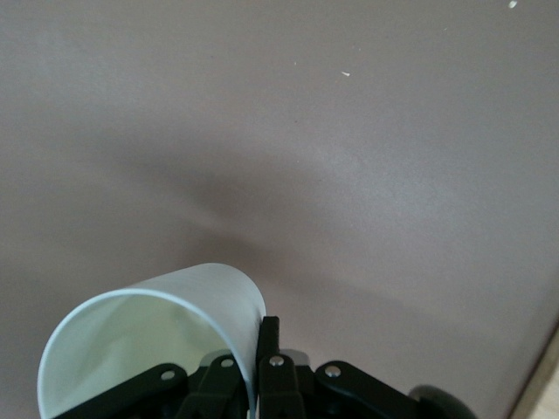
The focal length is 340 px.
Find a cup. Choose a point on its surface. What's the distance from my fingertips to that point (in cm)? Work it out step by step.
Where the fingertips would meet: at (259, 333), depth ≈ 16.4 cm
Cup: at (179, 316), depth ≈ 19.0 cm
Ahead = object depth - fingertip depth = 19.0 - 16.4 = 2.6 cm
Right of the fingertips ≈ -4.7 cm
Down from the fingertips ≈ 0.0 cm
Distance = √(ahead² + right² + down²) = √(2.6² + (-4.7)² + 0.0²) = 5.4 cm
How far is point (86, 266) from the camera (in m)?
0.28
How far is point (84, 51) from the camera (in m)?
0.27
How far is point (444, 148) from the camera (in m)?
0.25
